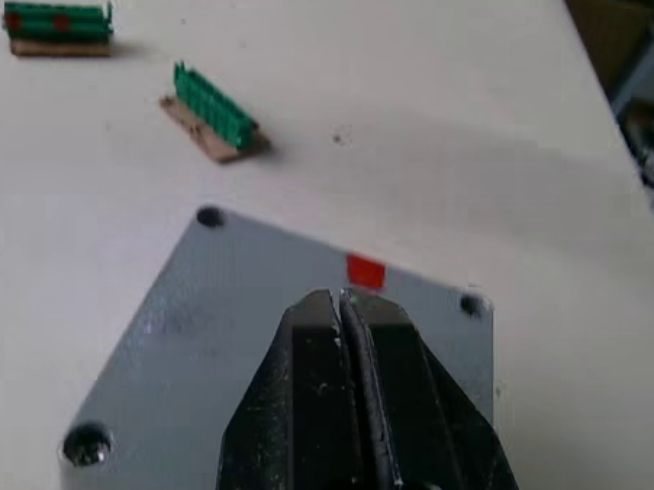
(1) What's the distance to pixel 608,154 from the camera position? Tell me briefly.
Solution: Maybe 32.9 cm.
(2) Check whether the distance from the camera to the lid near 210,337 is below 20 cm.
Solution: yes
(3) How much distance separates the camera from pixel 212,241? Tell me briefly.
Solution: Roughly 13.1 cm from the viewpoint.
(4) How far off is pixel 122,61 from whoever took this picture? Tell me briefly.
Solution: The camera is 26.7 cm from pixel 122,61.
